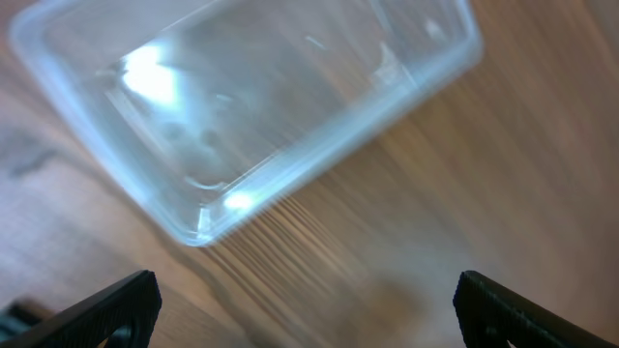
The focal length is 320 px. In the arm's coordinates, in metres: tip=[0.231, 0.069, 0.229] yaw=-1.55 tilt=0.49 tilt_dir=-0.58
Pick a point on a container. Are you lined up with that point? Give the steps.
Container: at (218, 95)
Spot straight below the gripper: (241, 194)
Gap right in the image ≈ -0.024 m
Gap up in the image ≈ 0.101 m
Image right, in the arm's axes = (cos(yaw), sin(yaw)) = (cos(-1.55), sin(-1.55)) = (0.021, -1.000)
Image up, in the arm's axes = (-sin(yaw), cos(yaw)) = (1.000, 0.021)
Move = gap right × image right + gap up × image up = -0.024 × (0.021, -1.000) + 0.101 × (1.000, 0.021) = (0.100, 0.026) m
Target = tip + move = (0.231, 0.069) + (0.100, 0.026) = (0.331, 0.095) m
Length of the move = √(0.100² + 0.026²) = 0.103 m
Lined up (within 0.02 m)? 0.103 ≥ 0.02, so no
